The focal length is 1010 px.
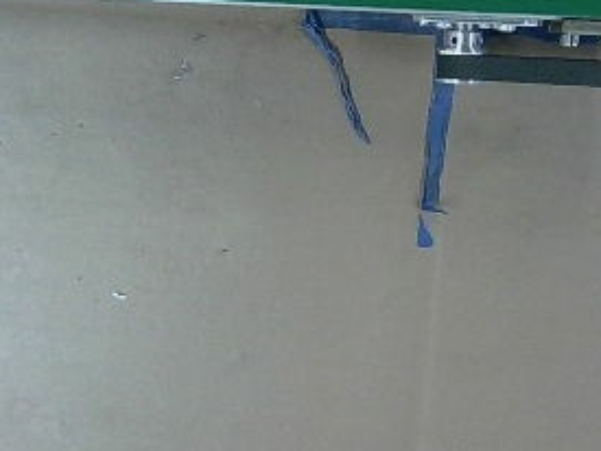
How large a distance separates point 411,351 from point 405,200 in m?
0.071

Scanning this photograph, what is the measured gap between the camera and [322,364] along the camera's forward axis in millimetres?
478

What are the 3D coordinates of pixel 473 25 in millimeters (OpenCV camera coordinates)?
(67, -78, 388)

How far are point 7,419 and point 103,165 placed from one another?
13.0 cm

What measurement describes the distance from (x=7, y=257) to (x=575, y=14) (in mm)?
275

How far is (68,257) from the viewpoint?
47.2 cm

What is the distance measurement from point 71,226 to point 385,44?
16.6 cm

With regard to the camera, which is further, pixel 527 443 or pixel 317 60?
pixel 527 443

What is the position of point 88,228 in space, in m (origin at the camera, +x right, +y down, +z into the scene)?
(-0.098, 0.001, 0.469)

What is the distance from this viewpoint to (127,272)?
47.2 centimetres

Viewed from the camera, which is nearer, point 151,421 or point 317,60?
point 317,60

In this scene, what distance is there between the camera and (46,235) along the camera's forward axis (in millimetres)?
470

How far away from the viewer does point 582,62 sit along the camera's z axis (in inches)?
15.32

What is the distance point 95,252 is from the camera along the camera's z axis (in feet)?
1.546

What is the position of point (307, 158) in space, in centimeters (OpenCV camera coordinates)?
(0.3, -3.1, 46.0)

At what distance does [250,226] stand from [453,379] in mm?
119

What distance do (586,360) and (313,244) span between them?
0.455 ft

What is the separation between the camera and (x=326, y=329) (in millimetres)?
475

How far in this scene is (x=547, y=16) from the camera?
1.227 feet

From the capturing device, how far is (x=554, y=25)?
0.382 meters
